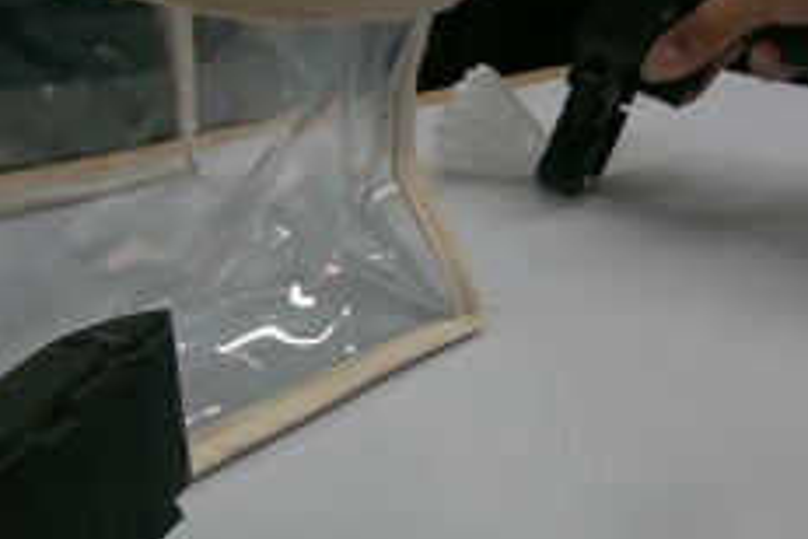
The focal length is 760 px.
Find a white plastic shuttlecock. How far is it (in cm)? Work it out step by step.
Location: (487, 131)
Edges: (444, 117), (538, 124)
Apparent span = sqrt((538 - 444)^2 + (124 - 117)^2) = 94 px
True span ≈ 5.2 cm
Distance = focal length * true span / apparent span = 760 * 5.2 / 94 = 42.0 cm
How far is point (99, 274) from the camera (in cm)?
31.8
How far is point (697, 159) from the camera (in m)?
0.471
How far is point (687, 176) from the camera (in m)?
0.445
